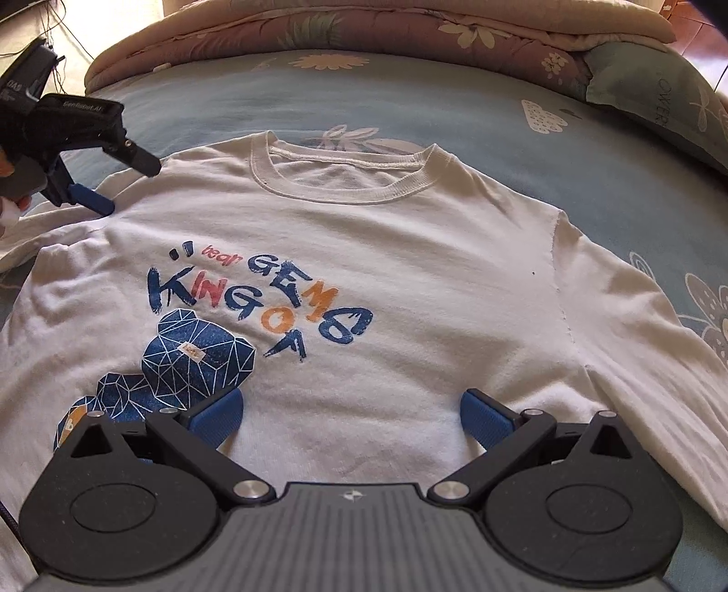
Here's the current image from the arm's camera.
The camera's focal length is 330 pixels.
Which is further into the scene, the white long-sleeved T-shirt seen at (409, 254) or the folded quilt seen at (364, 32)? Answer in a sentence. That's the folded quilt.
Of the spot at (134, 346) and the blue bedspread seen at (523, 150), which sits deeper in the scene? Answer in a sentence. I think the blue bedspread seen at (523, 150).
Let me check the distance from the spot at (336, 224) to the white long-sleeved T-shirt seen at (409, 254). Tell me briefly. Around 5.3 cm.
